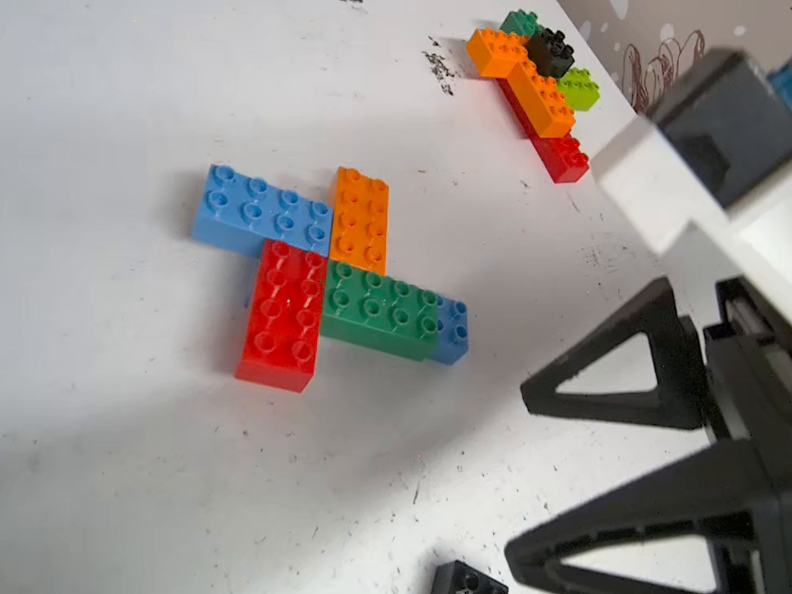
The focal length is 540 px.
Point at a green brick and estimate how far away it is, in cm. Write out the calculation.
Position in the image: (377, 312)
Endpoints: (324, 296), (438, 327)
Span in pixels = sqrt((438 - 324)^2 + (327 - 296)^2) = 118 px
Real span: about 6.2 cm
Depth = focal length * real span / span in pixels = 540 * 6.2 / 118 = 28.4 cm
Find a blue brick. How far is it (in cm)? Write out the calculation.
Position in the image: (249, 212)
Endpoints: (201, 200), (330, 237)
Span in pixels = sqrt((330 - 201)^2 + (237 - 200)^2) = 134 px
Real span: about 6.2 cm
Depth = focal length * real span / span in pixels = 540 * 6.2 / 134 = 25.0 cm
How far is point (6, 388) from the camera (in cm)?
21.5
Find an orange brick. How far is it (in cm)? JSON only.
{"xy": [361, 195], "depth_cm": 30.6}
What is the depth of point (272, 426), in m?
0.262
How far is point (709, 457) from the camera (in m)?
0.146
